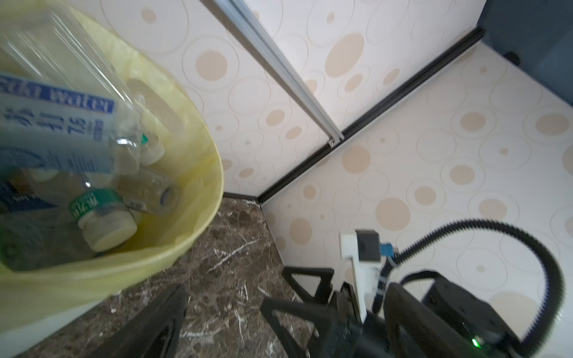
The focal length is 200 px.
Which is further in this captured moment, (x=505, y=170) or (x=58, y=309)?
(x=505, y=170)

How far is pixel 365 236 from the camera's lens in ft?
0.768

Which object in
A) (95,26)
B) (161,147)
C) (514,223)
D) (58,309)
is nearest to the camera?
(58,309)

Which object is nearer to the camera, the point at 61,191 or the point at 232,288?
the point at 61,191

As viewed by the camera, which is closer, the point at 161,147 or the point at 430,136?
the point at 161,147

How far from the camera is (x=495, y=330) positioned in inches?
6.90

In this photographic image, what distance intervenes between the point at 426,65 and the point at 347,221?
22.28 inches

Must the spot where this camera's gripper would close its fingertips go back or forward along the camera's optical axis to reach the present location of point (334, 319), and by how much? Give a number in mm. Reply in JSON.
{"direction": "forward", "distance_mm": 97}

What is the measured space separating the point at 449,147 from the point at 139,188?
80.5cm

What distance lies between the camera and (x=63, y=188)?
19.3 centimetres

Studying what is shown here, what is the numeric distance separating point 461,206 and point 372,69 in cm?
46.1

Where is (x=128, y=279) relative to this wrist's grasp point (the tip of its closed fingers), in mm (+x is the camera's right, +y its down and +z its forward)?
(-103, 12, 39)

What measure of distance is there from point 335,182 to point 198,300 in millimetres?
581

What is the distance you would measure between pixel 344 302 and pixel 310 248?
596 mm

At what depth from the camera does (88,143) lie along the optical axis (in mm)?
165

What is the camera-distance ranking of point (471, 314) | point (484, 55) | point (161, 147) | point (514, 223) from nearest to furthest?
1. point (471, 314)
2. point (161, 147)
3. point (514, 223)
4. point (484, 55)

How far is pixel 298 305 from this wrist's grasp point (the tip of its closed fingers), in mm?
137

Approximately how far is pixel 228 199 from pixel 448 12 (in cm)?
81.8

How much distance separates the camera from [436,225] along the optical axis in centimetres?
61.7

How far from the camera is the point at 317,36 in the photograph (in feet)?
1.365

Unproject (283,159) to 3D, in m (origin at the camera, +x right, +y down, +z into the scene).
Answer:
(-0.004, -0.071, 0.774)

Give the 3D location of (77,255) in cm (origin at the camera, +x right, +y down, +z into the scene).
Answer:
(-20.9, 7.2, 20.2)

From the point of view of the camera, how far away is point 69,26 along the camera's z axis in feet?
0.586

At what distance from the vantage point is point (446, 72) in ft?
2.178

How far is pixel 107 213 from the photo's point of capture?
200mm

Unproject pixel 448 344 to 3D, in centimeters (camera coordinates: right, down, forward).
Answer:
(5.0, 4.7, 6.0)

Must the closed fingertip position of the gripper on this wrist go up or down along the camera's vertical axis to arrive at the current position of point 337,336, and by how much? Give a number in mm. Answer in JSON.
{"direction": "down", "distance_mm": 85}
